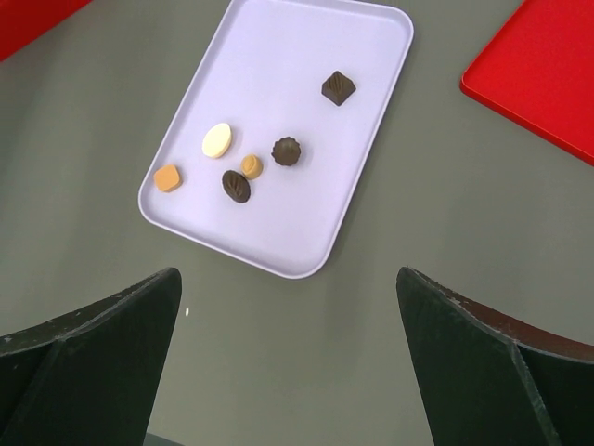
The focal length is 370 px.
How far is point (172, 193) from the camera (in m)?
0.399
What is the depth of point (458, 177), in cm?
34.0
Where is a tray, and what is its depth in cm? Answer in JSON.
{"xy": [271, 56], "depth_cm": 41.4}
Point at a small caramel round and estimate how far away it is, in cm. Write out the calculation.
Location: (252, 167)
Endpoints: (243, 159), (259, 175)
Size in pixels = √((259 - 243)² + (175 - 159)²) = 23 px
Actual size ≈ 2.3 cm
Distance = focal length · actual size / size in pixels = 370 · 2.3 / 23 = 37.0 cm
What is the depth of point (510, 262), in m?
0.314
